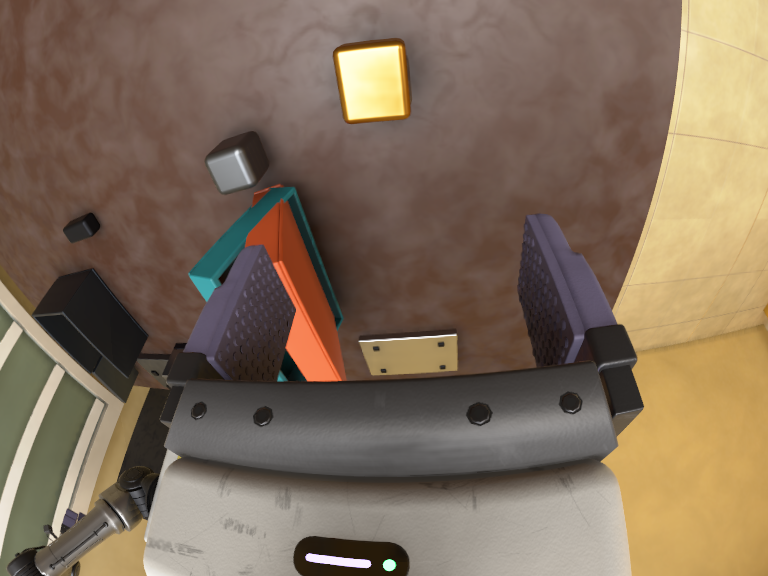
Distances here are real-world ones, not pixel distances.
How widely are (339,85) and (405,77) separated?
0.05 meters

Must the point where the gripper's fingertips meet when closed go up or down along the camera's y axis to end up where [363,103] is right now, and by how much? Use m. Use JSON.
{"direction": "up", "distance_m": 0.121}

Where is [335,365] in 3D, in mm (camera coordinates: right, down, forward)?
(-49, 78, 343)

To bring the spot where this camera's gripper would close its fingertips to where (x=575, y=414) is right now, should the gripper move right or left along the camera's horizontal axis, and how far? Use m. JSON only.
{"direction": "right", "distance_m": 0.030}

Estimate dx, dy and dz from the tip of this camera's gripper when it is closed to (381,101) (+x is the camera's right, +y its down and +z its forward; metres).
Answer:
(-0.006, -0.122, 0.089)

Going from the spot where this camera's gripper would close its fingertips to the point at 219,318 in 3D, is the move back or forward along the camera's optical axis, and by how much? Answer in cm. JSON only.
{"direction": "back", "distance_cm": 3.1}

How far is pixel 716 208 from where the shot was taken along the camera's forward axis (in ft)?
3.48

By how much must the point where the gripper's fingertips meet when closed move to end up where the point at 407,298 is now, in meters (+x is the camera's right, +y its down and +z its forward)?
(0.026, 0.022, 0.323)

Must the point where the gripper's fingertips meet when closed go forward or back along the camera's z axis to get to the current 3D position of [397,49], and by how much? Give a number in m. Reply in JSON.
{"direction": "forward", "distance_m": 0.061}

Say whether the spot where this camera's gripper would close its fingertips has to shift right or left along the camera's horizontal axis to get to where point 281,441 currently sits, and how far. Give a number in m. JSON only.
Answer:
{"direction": "left", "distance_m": 0.025}

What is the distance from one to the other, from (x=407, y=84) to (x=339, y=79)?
1.84 inches

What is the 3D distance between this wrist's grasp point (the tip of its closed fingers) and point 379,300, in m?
0.33

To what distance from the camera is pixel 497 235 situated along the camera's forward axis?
37.4 centimetres

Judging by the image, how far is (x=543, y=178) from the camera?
0.32m

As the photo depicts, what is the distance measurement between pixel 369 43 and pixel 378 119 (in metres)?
0.06

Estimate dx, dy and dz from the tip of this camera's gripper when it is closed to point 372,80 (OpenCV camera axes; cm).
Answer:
(-1.2, -13.3, 7.8)

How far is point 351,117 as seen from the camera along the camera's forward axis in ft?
0.75

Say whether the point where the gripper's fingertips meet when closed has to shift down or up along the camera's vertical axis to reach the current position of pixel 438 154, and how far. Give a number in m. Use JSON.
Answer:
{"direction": "up", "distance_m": 0.118}

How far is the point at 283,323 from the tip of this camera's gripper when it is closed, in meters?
0.05

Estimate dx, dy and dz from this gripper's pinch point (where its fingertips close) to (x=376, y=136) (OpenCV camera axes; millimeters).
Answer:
(-11, -132, 170)
